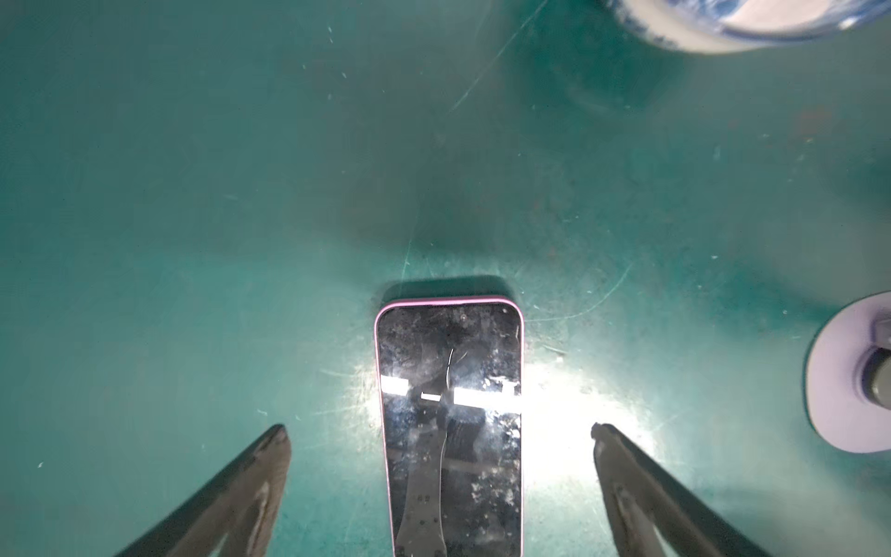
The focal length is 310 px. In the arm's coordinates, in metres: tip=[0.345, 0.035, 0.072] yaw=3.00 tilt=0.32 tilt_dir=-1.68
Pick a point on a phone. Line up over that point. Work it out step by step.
Phone: at (450, 343)
Spot straight below the gripper: (437, 357)
Gap right in the picture ≈ 0.006 m
Gap up in the picture ≈ 0.007 m
Picture right, in the arm's axes = (cos(yaw), sin(yaw)) = (cos(3.00), sin(3.00)) = (-0.990, 0.141)
Picture up, in the arm's axes = (-sin(yaw), cos(yaw)) = (-0.141, -0.990)
Move = gap right × picture right + gap up × picture up = 0.006 × (-0.990, 0.141) + 0.007 × (-0.141, -0.990) = (-0.007, -0.006) m
Goal = tip + move = (0.345, 0.035) + (-0.007, -0.006) = (0.338, 0.029) m
Distance to move = √((-0.007)² + (-0.006)²) = 0.009 m
Lined up to begin with (within 0.02 m)? 0.009 < 0.02, so yes
